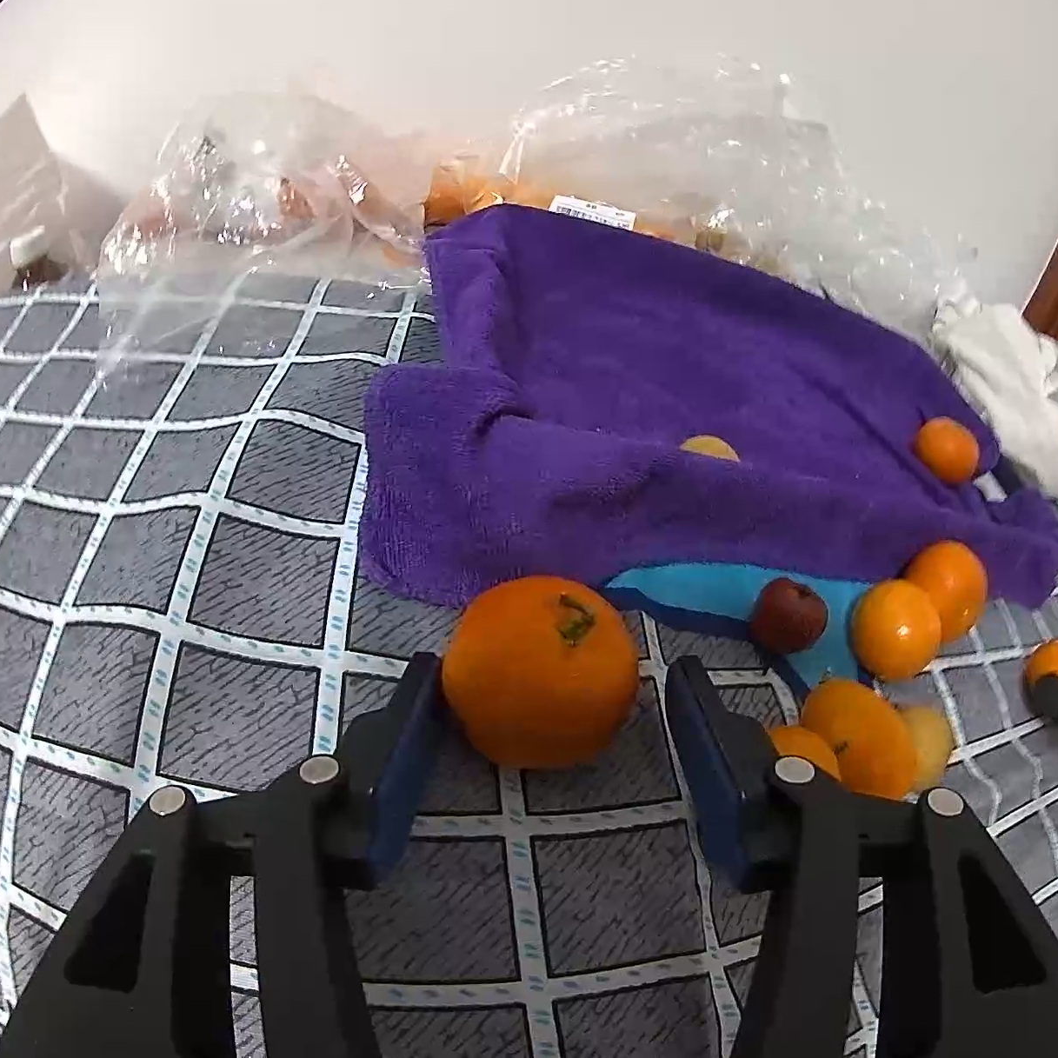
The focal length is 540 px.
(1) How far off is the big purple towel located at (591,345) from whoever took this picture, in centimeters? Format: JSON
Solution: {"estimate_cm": 23.6}
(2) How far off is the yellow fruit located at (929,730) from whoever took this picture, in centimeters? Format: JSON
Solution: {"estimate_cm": 12.3}
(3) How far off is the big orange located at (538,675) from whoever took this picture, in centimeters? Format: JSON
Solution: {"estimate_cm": 9.7}
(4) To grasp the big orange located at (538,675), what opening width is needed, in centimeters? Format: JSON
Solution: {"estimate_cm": 3.9}
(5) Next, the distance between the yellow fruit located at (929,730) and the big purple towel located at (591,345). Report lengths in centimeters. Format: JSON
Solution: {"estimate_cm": 20.7}
